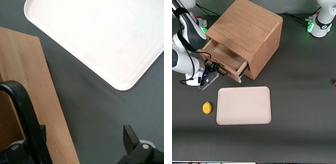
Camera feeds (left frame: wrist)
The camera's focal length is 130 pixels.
<question>how far between the handle at (21, 102) and pixel (13, 40)
Round it. Write numbers in words.</question>
<answer>twelve centimetres</answer>
<question>Estimate the true distance between pixel (77, 65) and pixel (99, 74). Round it. Write numbers in words.</question>
<answer>seven centimetres</answer>
<question>From the camera's point of view, is pixel (99, 74) or the handle at (21, 102) farther away?</question>
<answer>pixel (99, 74)</answer>
<question>Would pixel (13, 40) be more than 9.3 centimetres from the camera in this shot? Yes or no?</question>
<answer>yes</answer>
<question>how far is pixel (17, 126) from pixel (137, 93) in real life
Round it. Write numbers in words.</question>
<answer>twenty-nine centimetres</answer>
<question>the camera and pixel (77, 65) more than 50 centimetres apart? Yes or no?</question>
<answer>no</answer>
<question>Farther one, pixel (17, 126) or pixel (83, 87)?</question>
<answer>pixel (83, 87)</answer>
<question>I want to know how far pixel (137, 93) is from the camera. Round it. Write numbers in words.</question>
<answer>thirty-four centimetres</answer>
